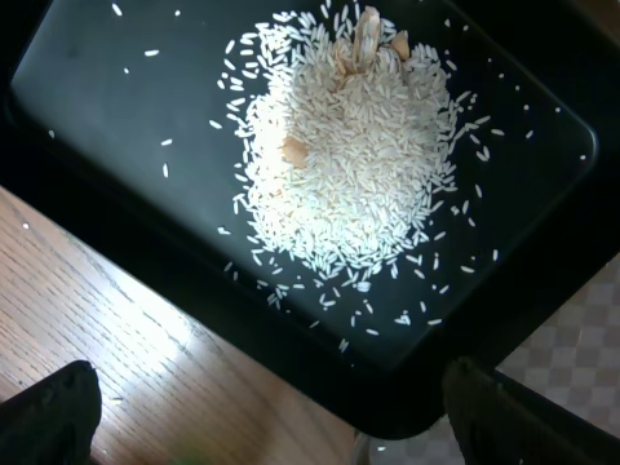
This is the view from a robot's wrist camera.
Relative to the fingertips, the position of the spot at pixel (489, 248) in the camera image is higher.
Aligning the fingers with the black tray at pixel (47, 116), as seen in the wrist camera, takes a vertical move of 34 mm up.
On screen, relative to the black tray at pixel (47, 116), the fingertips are lower.
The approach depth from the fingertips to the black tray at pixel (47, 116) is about 139 mm.
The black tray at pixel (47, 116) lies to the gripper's left.
